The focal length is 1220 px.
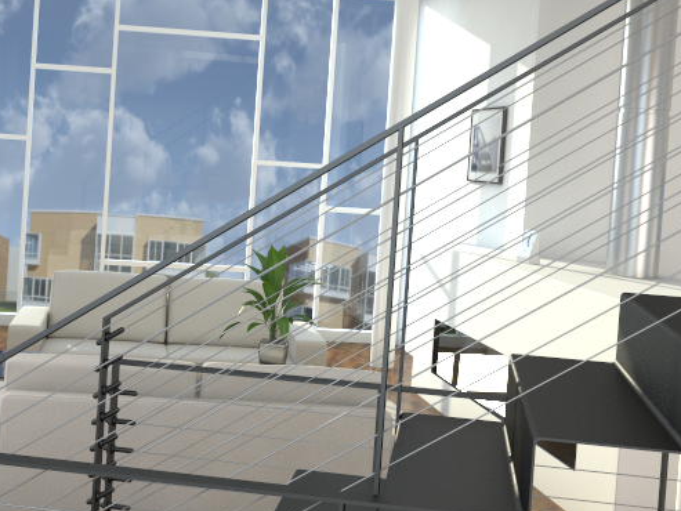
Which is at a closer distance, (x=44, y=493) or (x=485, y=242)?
(x=44, y=493)

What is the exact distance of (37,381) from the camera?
156 inches

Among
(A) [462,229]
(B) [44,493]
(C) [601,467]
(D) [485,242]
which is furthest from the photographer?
(A) [462,229]

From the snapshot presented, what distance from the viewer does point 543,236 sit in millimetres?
6266

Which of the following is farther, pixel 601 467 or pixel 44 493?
pixel 601 467

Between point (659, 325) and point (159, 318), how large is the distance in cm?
449

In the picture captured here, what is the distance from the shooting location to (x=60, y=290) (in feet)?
21.5

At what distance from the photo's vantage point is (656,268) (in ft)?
17.8

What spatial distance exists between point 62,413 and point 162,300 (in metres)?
2.76

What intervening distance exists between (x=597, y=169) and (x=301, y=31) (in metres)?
2.93

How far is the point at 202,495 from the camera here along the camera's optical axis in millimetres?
4005

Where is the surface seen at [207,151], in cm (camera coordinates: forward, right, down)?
(839, -92, -72)

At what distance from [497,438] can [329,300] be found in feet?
19.2

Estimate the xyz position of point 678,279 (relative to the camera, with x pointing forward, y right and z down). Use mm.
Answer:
(5450, 1452, 100)

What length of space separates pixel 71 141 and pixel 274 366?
15.0ft

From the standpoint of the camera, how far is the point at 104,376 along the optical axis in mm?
3043

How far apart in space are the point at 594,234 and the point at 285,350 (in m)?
1.81

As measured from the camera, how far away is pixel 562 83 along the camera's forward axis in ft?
20.4

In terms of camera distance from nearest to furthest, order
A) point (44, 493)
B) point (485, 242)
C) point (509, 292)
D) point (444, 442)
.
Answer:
point (444, 442) → point (44, 493) → point (509, 292) → point (485, 242)

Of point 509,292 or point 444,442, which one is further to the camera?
point 509,292

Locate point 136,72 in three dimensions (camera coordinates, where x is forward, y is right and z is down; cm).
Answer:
(824, -140, -125)

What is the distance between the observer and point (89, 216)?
27.1 feet

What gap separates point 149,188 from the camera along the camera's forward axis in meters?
8.34
